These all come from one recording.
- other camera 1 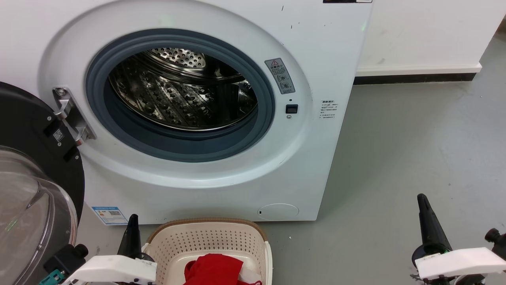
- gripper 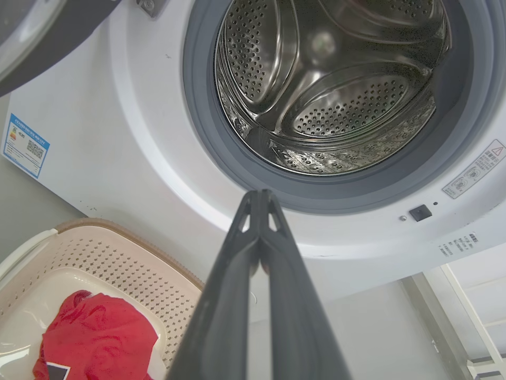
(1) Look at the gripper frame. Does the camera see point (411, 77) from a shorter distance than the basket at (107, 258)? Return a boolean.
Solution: False
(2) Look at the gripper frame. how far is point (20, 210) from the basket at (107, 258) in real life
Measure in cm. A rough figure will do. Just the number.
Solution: 18
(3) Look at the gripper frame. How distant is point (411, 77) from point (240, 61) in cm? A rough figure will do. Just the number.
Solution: 41
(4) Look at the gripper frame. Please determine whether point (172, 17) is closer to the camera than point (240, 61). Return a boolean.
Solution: True
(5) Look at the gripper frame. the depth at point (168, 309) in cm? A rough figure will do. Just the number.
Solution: 49
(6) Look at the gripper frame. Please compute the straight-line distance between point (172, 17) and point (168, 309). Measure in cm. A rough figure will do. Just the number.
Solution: 46
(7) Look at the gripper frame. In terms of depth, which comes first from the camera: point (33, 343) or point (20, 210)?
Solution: point (33, 343)
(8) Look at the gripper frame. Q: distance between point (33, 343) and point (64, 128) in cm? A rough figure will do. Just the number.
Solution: 31
